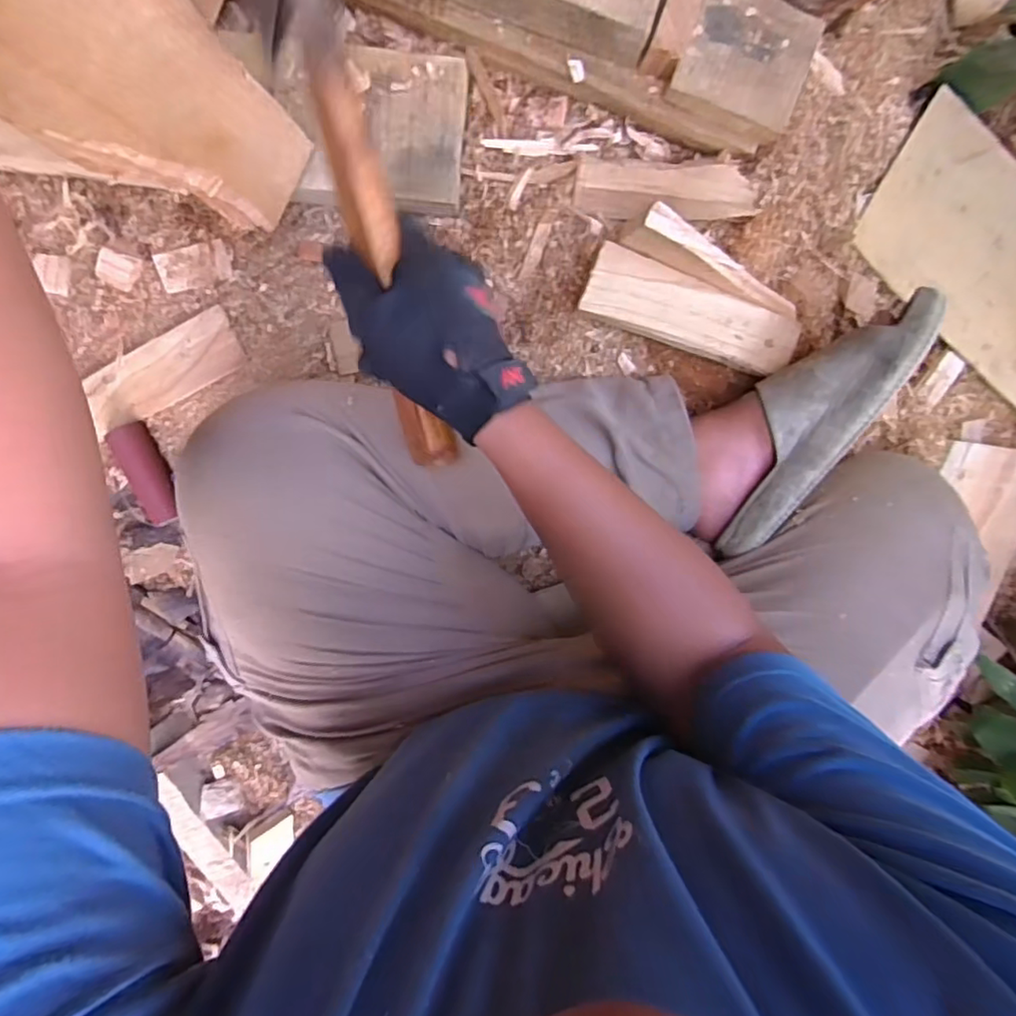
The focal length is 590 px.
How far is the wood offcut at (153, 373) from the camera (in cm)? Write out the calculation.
Edge pixels: (91, 411), (235, 333)
Real span ≈ 16.6 cm
Apparent span = sqrt((235 - 91)^2 + (411 - 333)^2) = 164 px
Distance from the camera = focal length * real span / apparent span = 590 * 16.6 / 164 = 59.7 cm
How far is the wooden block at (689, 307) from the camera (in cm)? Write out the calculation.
Edge pixels: (589, 275), (791, 359)
Real span ≈ 21.0 cm
Apparent span = sqrt((791 - 589)^2 + (359 - 275)^2) = 219 px
Distance from the camera = focal length * real span / apparent span = 590 * 21.0 / 219 = 56.6 cm
